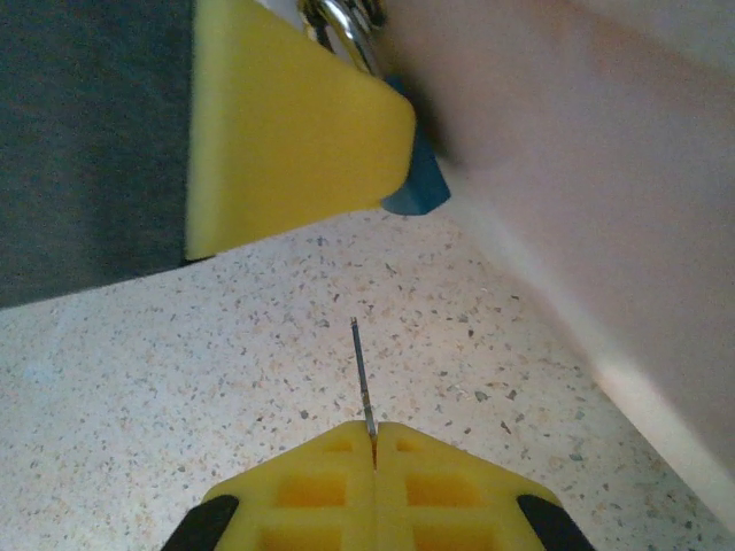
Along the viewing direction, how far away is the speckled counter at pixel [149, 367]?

23.4 centimeters

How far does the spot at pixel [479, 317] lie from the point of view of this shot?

15.4 centimeters

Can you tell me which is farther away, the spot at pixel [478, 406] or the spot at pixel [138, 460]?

The spot at pixel [138, 460]

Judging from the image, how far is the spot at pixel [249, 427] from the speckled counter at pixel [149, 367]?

8.1 centimeters

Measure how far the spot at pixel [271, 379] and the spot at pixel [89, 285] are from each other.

14.1 centimeters

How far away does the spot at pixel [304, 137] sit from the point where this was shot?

6.2 centimeters

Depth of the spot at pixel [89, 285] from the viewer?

5.6 centimeters

